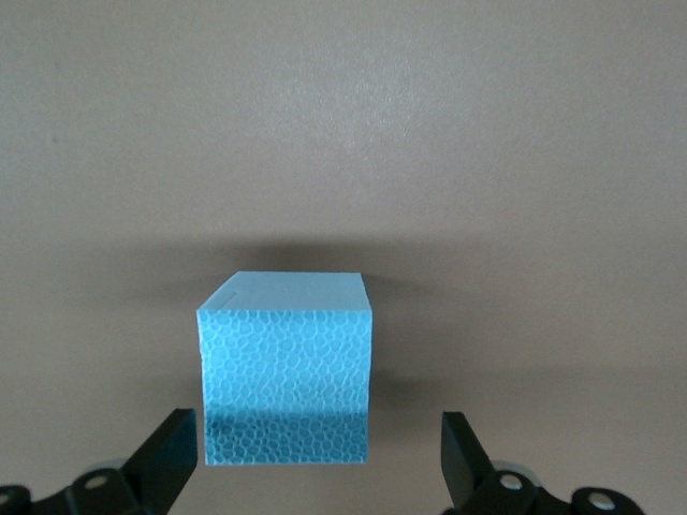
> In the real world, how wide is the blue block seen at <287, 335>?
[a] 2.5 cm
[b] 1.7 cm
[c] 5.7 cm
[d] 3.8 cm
[c] 5.7 cm
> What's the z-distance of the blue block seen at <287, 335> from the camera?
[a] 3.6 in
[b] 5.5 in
[b] 5.5 in
